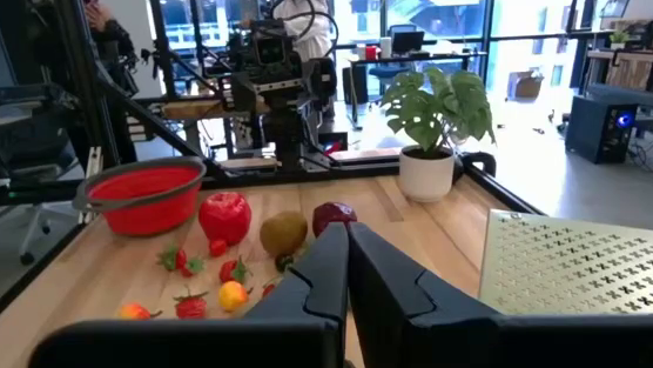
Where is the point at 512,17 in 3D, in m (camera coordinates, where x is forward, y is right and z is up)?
(3.996, 1.942, 1.743)

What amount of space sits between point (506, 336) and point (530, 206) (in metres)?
0.667

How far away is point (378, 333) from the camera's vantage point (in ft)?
0.244

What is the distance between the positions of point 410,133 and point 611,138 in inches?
126.69

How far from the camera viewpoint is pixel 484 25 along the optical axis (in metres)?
4.035

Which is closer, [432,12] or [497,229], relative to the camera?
[497,229]

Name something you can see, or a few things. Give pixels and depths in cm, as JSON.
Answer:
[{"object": "table", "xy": [425, 241], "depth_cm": 56.6}]

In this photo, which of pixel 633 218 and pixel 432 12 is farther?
pixel 432 12

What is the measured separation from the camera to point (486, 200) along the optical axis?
0.687 meters

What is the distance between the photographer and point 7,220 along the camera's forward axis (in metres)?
2.682

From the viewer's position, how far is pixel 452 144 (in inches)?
24.47

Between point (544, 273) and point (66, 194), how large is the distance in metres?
0.869

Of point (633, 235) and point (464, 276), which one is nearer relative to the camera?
point (633, 235)

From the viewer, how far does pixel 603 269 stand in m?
0.265

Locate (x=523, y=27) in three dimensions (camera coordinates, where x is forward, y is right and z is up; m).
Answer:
(4.016, 2.062, 1.640)

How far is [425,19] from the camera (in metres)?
4.022

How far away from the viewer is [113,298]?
1.531 feet

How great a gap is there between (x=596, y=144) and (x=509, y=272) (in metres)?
3.460
